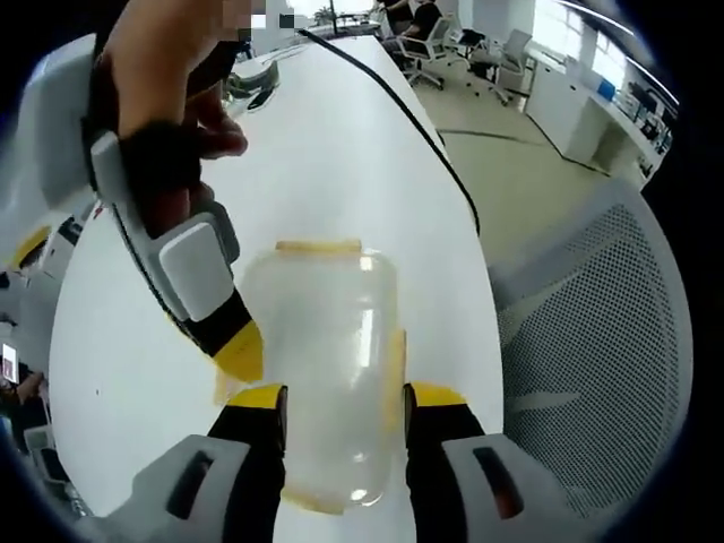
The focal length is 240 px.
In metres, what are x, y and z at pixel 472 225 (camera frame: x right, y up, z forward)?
(0.133, 0.055, 0.250)

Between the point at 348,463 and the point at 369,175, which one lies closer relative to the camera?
the point at 348,463

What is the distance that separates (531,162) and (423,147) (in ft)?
5.775

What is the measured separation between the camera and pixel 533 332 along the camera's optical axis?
182mm

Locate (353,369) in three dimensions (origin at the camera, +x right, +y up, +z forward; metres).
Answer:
(-0.003, -0.084, 0.198)

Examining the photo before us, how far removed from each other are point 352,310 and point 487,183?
1.467 metres

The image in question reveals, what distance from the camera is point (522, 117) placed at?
1656mm

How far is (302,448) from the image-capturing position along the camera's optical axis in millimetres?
169

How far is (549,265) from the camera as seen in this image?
160mm

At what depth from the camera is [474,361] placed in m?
0.187

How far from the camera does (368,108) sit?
0.390 meters

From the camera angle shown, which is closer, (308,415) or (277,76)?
(308,415)

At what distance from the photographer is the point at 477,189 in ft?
4.139

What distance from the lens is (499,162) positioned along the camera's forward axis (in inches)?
53.36

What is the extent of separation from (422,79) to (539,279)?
302.8cm

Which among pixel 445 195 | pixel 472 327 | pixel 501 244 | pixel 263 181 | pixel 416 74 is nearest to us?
pixel 472 327

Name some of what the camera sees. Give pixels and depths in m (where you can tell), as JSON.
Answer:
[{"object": "clear plastic container", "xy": [322, 362]}, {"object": "white table", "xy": [339, 170], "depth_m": 0.310}, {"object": "black cable", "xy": [424, 134]}, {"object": "grey mesh chair", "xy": [588, 339]}]

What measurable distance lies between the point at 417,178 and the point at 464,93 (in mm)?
2685
